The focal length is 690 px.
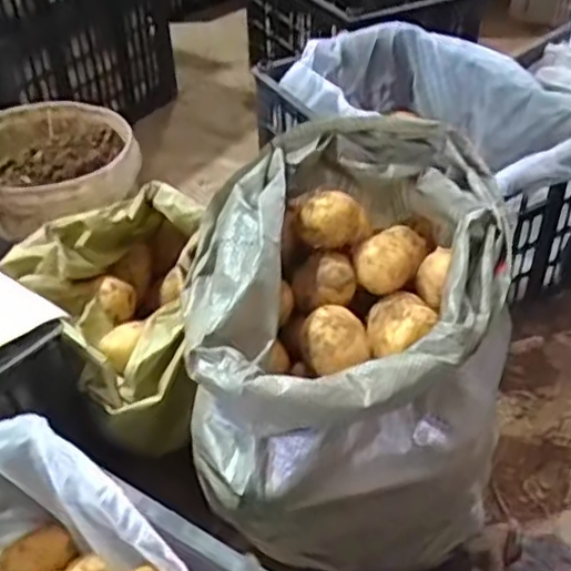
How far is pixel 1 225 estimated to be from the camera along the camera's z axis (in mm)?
937

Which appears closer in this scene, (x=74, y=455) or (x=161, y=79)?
(x=74, y=455)

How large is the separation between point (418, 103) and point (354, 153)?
0.697 meters

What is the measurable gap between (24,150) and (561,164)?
79.9cm

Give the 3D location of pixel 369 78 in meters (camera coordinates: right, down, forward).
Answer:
(0.162, -0.398, 1.333)

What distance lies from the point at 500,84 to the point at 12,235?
0.814m

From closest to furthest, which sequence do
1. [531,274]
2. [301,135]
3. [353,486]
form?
[353,486] < [301,135] < [531,274]

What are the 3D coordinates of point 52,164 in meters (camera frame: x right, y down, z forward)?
(-0.339, -0.176, 1.011)

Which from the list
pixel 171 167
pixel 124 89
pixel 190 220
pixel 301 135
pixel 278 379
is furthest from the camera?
pixel 124 89

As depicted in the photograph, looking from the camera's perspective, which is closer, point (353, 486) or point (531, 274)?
point (353, 486)

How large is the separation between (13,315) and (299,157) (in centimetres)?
31.7

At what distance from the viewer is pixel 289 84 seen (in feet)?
3.588

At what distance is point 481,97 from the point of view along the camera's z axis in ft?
3.977

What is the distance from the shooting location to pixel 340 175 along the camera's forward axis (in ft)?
2.229

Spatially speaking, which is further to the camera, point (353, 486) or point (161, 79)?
point (161, 79)

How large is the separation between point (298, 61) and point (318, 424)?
30.07 inches

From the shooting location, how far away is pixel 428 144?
702mm

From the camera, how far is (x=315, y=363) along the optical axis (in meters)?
0.581

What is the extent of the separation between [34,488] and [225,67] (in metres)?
1.557

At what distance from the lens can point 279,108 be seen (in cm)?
114.0

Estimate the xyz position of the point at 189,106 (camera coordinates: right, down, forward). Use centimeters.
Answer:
(-24.0, -44.3, 172.5)

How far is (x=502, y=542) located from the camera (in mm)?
710

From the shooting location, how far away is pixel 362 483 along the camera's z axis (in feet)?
1.814
